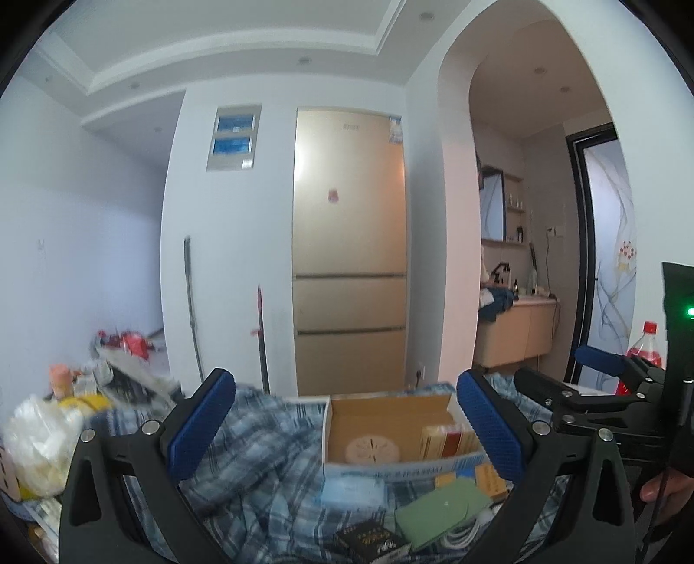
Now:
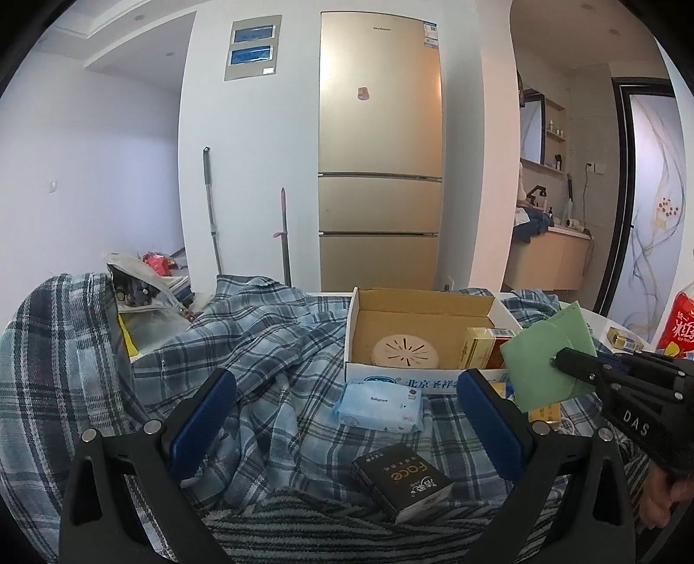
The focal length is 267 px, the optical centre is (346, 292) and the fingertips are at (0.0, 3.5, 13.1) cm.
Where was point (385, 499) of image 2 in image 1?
[359, 557]
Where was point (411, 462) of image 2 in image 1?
[377, 531]
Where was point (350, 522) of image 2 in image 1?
out of view
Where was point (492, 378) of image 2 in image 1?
[446, 467]
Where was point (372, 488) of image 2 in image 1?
[349, 550]
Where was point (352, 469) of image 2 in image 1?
[334, 539]
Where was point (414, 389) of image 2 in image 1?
[379, 479]
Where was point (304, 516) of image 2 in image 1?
out of view
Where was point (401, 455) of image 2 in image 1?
[369, 527]
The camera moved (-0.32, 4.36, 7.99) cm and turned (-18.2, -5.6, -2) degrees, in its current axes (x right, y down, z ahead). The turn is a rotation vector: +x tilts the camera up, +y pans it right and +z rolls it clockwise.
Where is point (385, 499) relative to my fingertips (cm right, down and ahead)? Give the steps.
Match in image 1: (359, 557)
Lens distortion: too large to triangulate
Depth ≈ 13.3 cm
Right of the camera ≈ 2.5 cm
Down from the camera ≈ 13.4 cm
From the fingertips = (right, down, depth) - fingertips = (2.5, 13.4, 13.3) - (0.0, 3.5, 13.1) = (2.5, 9.9, 0.2) cm
Between the fingers? no
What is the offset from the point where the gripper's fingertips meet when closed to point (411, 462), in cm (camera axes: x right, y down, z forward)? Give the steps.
Match in image 1: (377, 531)
Lens distortion: too large to triangulate
Depth ≈ 16.5 cm
Right of the camera ≈ 4.8 cm
Down from the camera ≈ 12.6 cm
From the fingertips = (right, down, depth) - fingertips = (4.8, 12.6, 16.5) - (0.0, 3.5, 13.1) = (4.8, 9.1, 3.4) cm
Between the fingers? no
